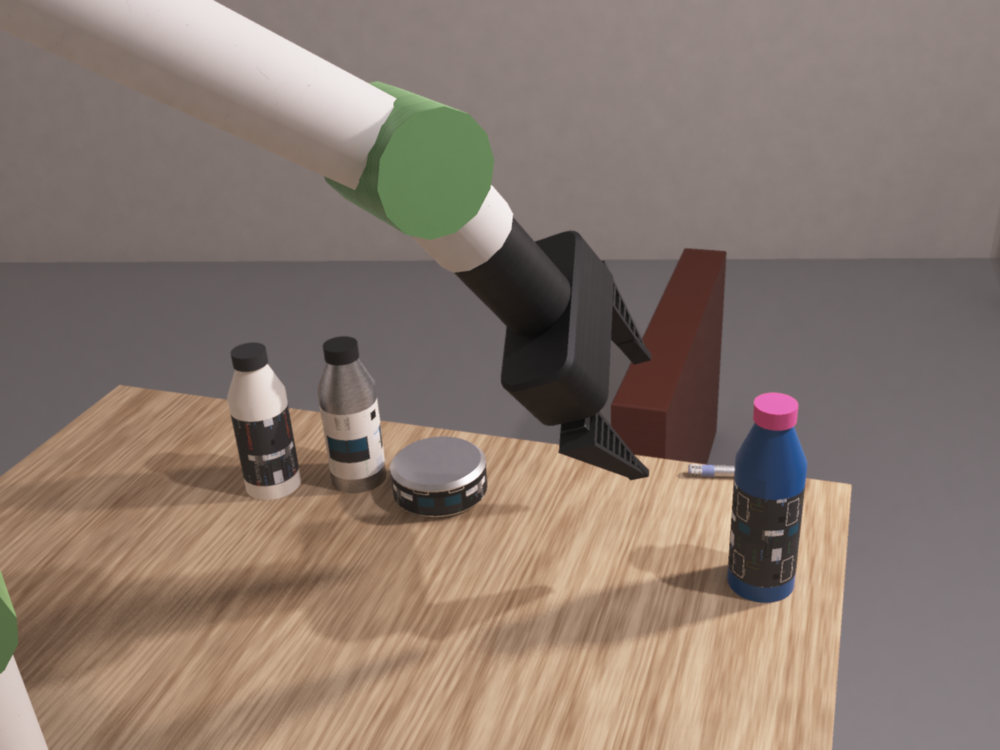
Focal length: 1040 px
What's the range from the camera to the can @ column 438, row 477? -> 894 millimeters
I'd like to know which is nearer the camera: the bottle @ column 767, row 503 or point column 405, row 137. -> Point column 405, row 137
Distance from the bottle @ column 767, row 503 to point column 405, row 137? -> 389 millimeters
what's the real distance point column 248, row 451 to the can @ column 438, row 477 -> 171 millimeters
